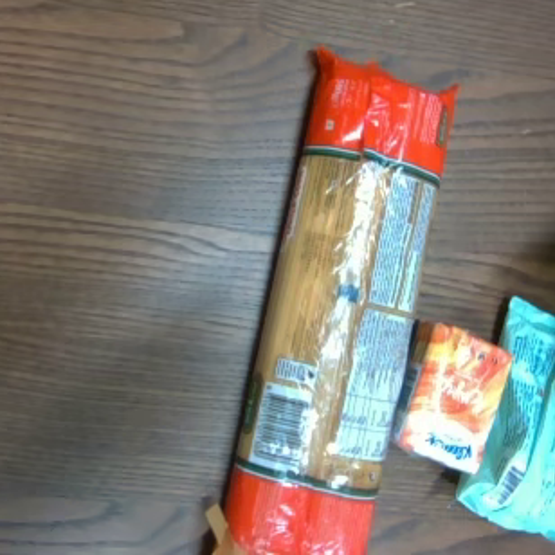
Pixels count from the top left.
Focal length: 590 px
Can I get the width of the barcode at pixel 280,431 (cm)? About 2.6 cm.
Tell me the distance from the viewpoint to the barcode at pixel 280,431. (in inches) It's roughly 12.4 in from the lens.
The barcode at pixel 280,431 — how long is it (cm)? It's about 4.3 cm long.
